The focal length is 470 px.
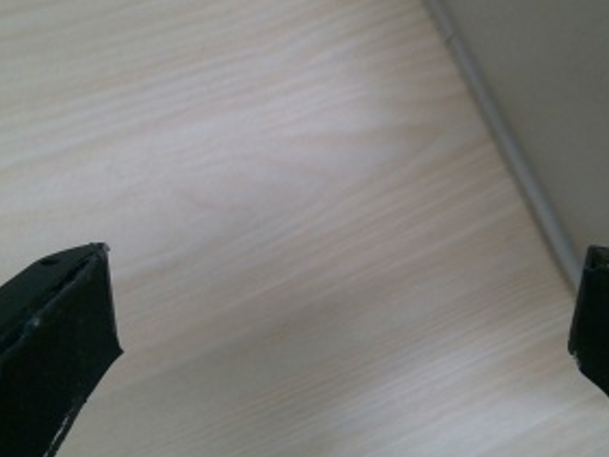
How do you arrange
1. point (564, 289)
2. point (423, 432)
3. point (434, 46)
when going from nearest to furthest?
point (423, 432) → point (564, 289) → point (434, 46)

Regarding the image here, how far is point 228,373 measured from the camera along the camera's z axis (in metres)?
0.190

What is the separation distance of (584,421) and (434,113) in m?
0.150

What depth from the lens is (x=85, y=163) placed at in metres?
0.205

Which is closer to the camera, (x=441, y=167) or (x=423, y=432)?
(x=423, y=432)

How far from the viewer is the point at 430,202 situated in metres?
0.216

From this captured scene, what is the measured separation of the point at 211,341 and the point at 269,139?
9.3 centimetres

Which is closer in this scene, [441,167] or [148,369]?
[148,369]

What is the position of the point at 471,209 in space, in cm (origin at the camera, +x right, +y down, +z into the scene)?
(7.7, -0.9, 21.7)

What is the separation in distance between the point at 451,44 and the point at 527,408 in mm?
174

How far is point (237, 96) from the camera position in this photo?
0.219 meters

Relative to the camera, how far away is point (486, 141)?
22.7 centimetres

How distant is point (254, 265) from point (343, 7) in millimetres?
140

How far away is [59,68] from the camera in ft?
0.712

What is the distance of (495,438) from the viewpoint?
7.47 inches

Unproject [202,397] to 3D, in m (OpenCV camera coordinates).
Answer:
(-0.041, 0.068, 0.187)

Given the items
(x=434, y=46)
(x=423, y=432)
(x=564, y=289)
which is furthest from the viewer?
(x=434, y=46)

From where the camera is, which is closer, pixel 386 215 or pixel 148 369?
pixel 148 369

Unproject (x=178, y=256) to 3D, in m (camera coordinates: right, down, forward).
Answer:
(-0.054, 0.012, 0.201)

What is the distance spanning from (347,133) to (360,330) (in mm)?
90

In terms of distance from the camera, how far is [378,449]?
18.3 centimetres

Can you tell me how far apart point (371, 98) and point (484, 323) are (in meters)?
0.115

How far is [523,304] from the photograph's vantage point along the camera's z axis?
8.16 inches
